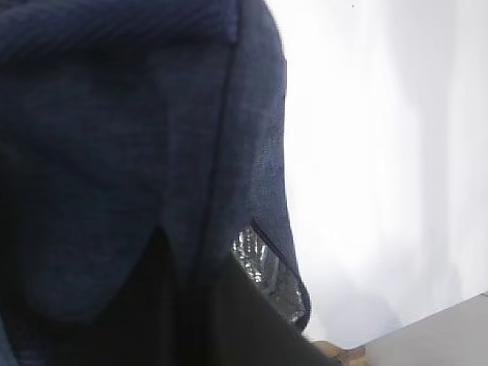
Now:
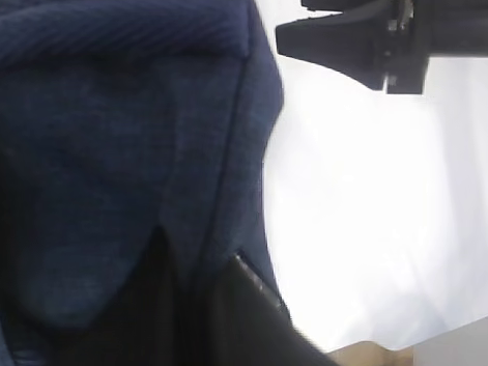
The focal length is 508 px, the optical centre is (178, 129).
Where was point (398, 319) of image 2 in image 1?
[353, 318]
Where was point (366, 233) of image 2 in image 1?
[324, 233]
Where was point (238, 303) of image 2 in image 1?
on the gripper
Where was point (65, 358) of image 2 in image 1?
on the gripper
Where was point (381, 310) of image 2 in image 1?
[337, 309]
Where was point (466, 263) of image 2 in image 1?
[420, 261]
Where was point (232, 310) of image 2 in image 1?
on the gripper
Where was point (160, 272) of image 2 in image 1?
on the gripper
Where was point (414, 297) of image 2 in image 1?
[370, 295]
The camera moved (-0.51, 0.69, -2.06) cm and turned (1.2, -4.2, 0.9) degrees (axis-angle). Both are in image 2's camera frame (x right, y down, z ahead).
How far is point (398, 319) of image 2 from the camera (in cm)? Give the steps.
Same point in image 1: (353, 318)
Lens distortion: small
Without the rotation = (353, 318) rotated by (-1.2, 4.2, -0.9) degrees = (401, 333)
Parallax in y = 333 − 319 = 14 px
Pixels from centre = 333 − 129 = 204 px
Depth = (focal length × move down − pixels from centre × move ahead) ÷ parallax = (508 × 0.69 − 204 × (-2.06)) ÷ 14 = (350.52 − (-420.24)) ÷ 14 = 770.76 ÷ 14 = 55.1 cm
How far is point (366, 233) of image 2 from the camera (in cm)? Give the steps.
Same point in image 1: (324, 233)
Lens distortion: small
Without the rotation = (324, 233) rotated by (-1.2, 4.2, -0.9) degrees = (368, 244)
Parallax in y = 244 − 233 = 11 px
Pixels from centre = 244 − 129 = 115 px
Depth = (focal length × move down − pixels from centre × move ahead) ÷ parallax = (508 × 0.69 − 115 × (-2.06)) ÷ 11 = (350.52 − (-236.9)) ÷ 11 = 587.42 ÷ 11 = 53.4 cm
